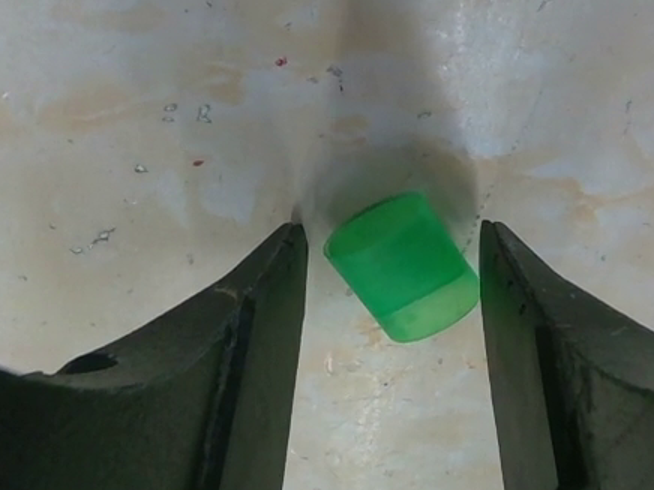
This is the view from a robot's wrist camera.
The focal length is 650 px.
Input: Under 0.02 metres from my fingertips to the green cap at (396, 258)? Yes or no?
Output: yes
